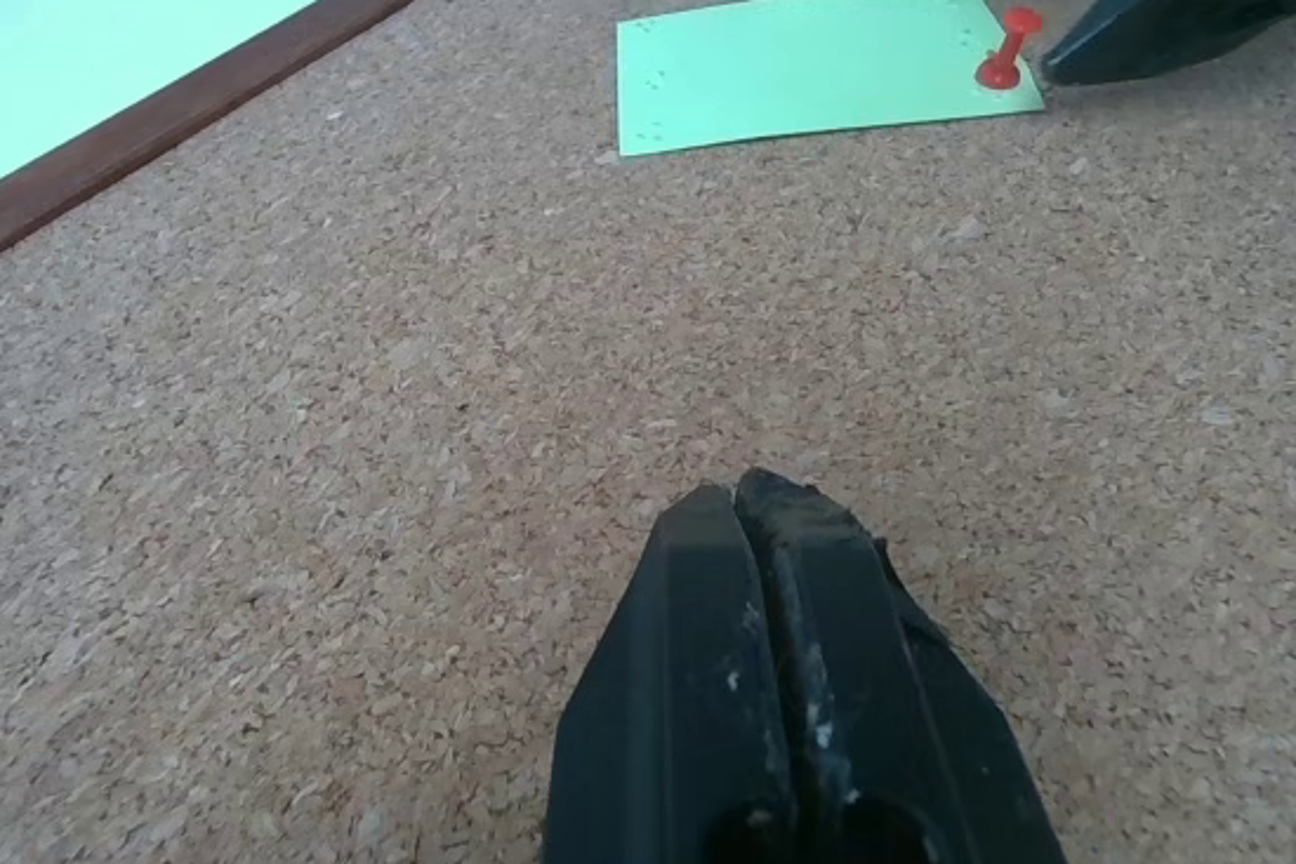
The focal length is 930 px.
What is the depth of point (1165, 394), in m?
0.117
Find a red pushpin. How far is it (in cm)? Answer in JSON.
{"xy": [1023, 22], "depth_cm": 16.3}
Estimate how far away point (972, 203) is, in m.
0.145
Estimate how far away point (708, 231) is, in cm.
14.5
